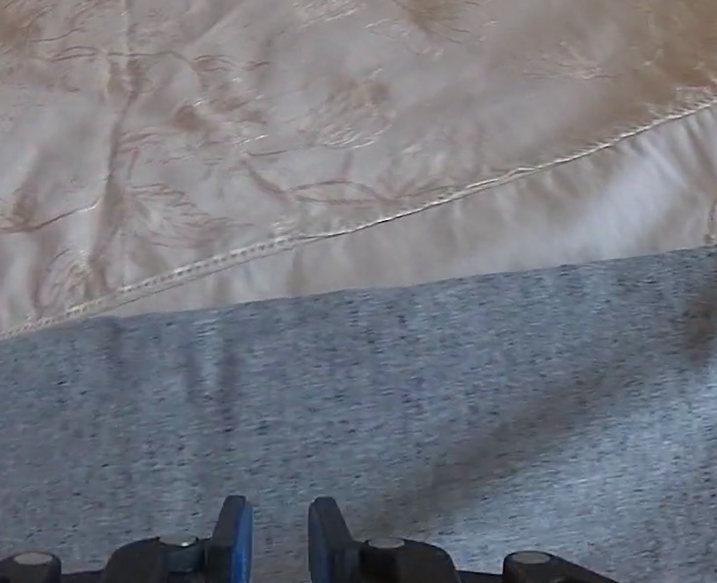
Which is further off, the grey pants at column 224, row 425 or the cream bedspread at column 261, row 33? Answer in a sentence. Between the grey pants at column 224, row 425 and the cream bedspread at column 261, row 33, the more distant from the lens is the cream bedspread.
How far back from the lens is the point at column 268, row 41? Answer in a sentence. In this image, the depth of the point at column 268, row 41 is roughly 16.2 in.
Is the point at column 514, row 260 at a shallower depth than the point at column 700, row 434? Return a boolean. False
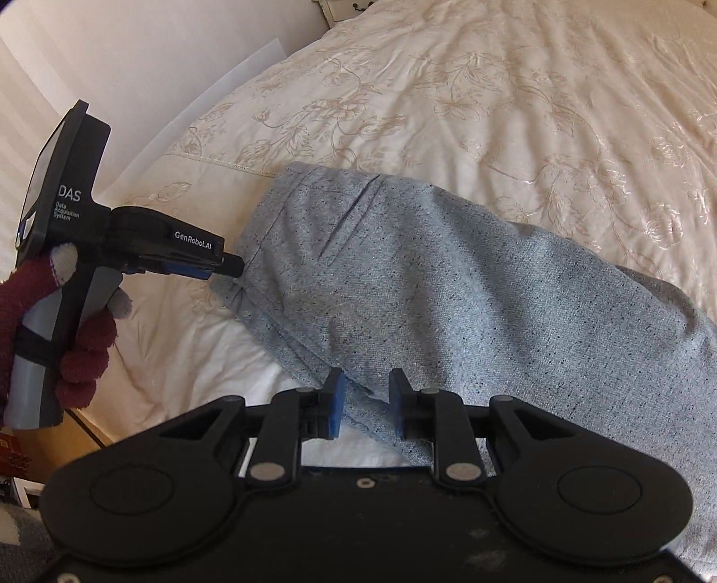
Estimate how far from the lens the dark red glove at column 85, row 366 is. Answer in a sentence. The depth of the dark red glove at column 85, row 366 is 6.0 in.
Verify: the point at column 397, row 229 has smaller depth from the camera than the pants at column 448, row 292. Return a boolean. False
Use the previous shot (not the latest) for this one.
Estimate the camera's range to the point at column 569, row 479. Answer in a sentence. Seen from the camera, the point at column 569, row 479 lies at a depth of 8.9 in.
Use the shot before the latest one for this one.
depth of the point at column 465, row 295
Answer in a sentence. In camera coordinates, the point at column 465, row 295 has a depth of 10.7 in.
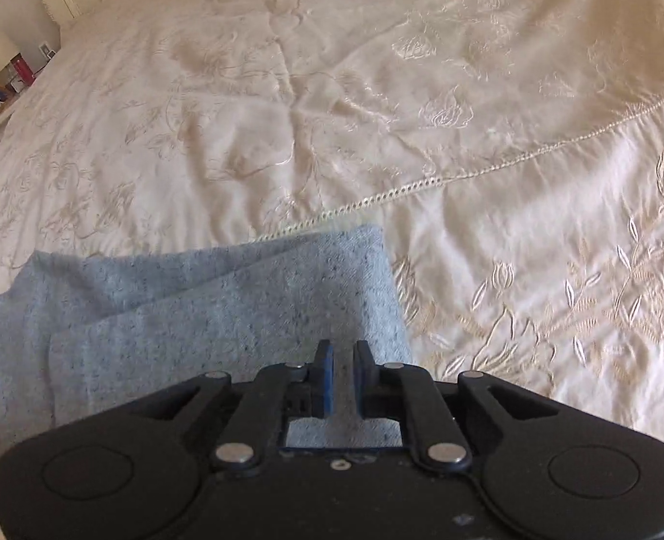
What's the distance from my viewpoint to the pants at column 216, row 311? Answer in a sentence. The distance from the camera to the pants at column 216, row 311 is 8.6 in.
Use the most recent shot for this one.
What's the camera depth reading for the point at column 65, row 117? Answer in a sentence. In camera coordinates, the point at column 65, row 117 has a depth of 19.9 in.
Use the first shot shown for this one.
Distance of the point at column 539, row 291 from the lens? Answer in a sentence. In camera coordinates, the point at column 539, row 291 has a depth of 10.6 in.
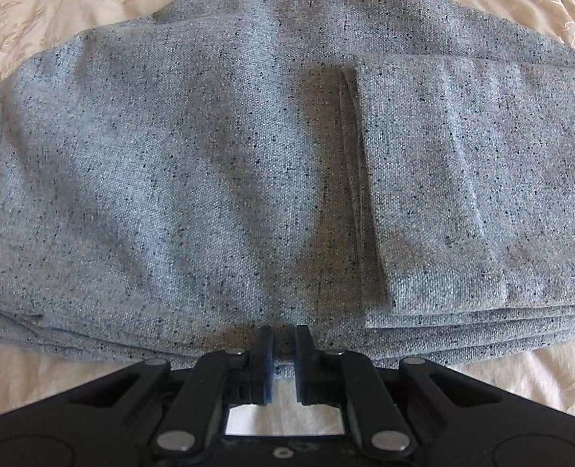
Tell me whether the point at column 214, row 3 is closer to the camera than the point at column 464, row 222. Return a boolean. False
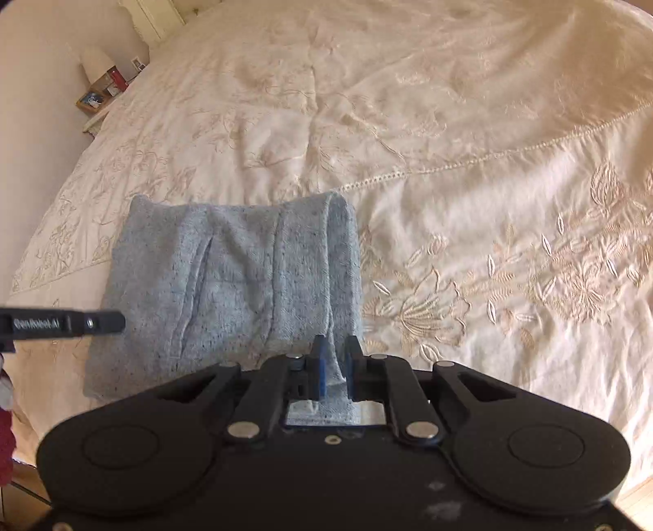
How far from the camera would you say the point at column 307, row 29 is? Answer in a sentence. The camera's distance to the point at column 307, row 29 comes out to 23.7 in.
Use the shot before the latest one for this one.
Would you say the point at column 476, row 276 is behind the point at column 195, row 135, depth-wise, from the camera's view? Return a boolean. False
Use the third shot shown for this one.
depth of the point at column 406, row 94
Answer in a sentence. The camera's distance to the point at column 406, row 94 comes out to 12.2 in.
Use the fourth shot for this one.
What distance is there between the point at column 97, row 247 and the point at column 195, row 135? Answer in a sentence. The Euclidean distance from the point at column 97, row 247 to the point at column 195, row 135 measures 3.1 in.
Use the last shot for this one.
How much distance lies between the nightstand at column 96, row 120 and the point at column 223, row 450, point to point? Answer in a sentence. From the nightstand at column 96, row 120 to the point at column 223, row 450 it is 84.7 in.
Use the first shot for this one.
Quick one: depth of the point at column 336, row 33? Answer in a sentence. Along the camera's viewing axis, the point at column 336, row 33 is 16.0 in out.
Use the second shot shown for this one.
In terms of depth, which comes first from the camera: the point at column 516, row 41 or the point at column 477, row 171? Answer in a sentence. When the point at column 516, row 41 and the point at column 477, row 171 are compared by distance to the camera, the closer is the point at column 477, row 171.
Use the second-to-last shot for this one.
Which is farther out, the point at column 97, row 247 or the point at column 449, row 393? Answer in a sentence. Of the pair the point at column 97, row 247 and the point at column 449, row 393, the one farther out is the point at column 97, row 247.
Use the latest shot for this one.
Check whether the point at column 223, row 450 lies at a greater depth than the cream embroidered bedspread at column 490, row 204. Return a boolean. False
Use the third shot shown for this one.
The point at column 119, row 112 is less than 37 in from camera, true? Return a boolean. True
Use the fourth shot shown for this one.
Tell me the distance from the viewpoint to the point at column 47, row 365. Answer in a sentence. From the lens, the point at column 47, row 365 is about 6.2 in away.
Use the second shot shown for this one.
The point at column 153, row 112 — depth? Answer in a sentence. The distance from the camera to the point at column 153, row 112 is 35.4 in.
